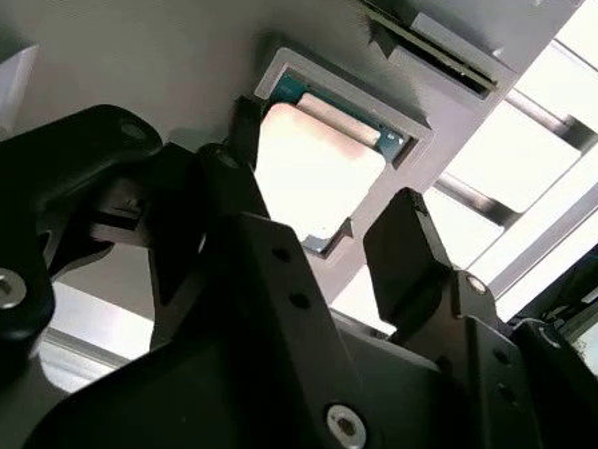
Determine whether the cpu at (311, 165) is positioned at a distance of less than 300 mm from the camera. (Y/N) Y
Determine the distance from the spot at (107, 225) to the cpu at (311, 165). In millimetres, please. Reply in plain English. Around 78 mm.
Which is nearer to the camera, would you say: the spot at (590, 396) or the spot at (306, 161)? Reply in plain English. The spot at (590, 396) is nearer.
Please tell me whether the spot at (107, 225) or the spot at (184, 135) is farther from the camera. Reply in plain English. The spot at (184, 135), I'd say.
